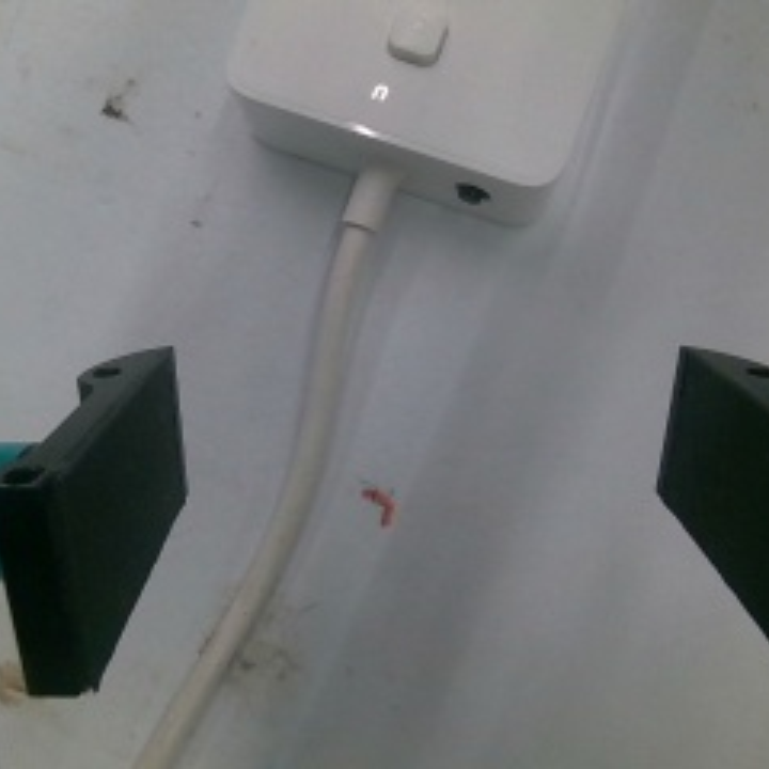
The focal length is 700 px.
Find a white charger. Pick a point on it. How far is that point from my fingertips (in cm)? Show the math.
Where the fingertips would meet: pixel (421, 430), depth ≈ 11.4 cm
White charger: pixel (434, 88), depth ≈ 16.3 cm
Forward = object depth - fingertip depth = 16.3 - 11.4 = 4.9 cm
Right of the fingertips ≈ 0.7 cm
Down from the fingertips ≈ -7.7 cm
Total distance = sqrt(forward^2 + right^2 + down^2) = sqrt(4.9^2 + 0.7^2 + (-7.7)^2) = 9.2 cm
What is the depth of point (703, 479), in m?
0.100
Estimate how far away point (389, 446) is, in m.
0.187
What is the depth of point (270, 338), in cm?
19.2
